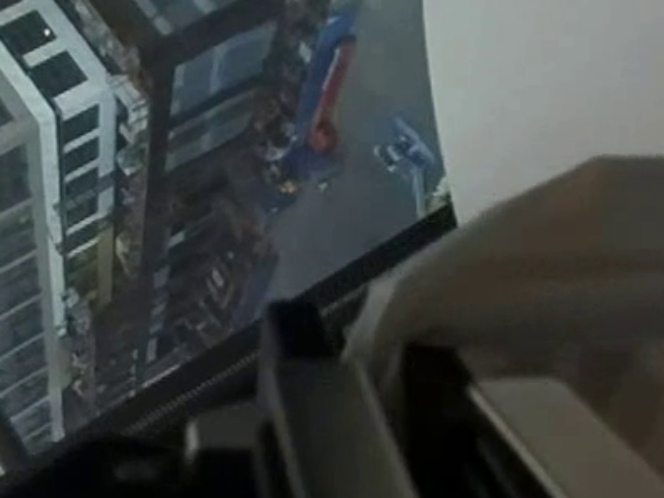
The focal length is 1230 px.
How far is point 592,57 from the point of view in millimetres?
478

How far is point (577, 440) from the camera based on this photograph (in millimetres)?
126

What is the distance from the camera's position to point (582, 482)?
0.384ft

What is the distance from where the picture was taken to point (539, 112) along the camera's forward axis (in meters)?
0.524

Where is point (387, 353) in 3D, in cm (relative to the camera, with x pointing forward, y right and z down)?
(16.6, 0.7, 1.4)

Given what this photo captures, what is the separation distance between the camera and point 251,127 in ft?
9.035

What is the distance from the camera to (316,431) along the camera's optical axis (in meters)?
0.128

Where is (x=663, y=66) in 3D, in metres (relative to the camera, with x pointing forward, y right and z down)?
(0.453, 0.113, -0.064)

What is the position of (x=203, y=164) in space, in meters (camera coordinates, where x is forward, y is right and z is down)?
(2.727, -0.290, -0.189)

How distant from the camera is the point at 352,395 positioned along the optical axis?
139 mm

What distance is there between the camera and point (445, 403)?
0.146m

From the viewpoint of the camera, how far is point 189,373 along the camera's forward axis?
1.236 metres
